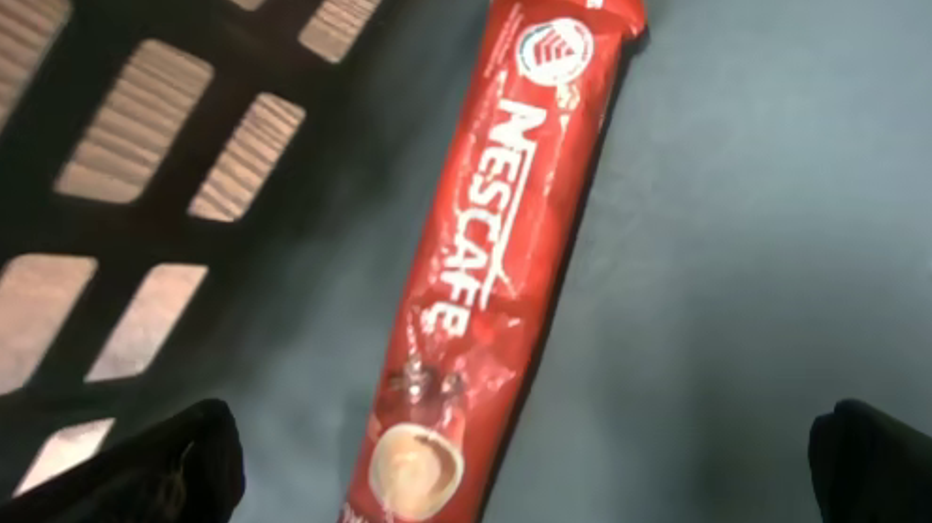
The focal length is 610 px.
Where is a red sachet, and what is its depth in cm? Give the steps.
Pixel: (565, 10)
Edge pixels: (421, 240), (555, 280)
Span in the image = sqrt((555 - 421)^2 + (280 - 240)^2) = 140 px
Physical span ≈ 2.6 cm
Distance from the camera = focal length * physical span / span in the image = 610 * 2.6 / 140 = 11.3 cm
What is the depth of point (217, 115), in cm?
9.9
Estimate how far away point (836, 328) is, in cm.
11.6
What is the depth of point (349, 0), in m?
0.110
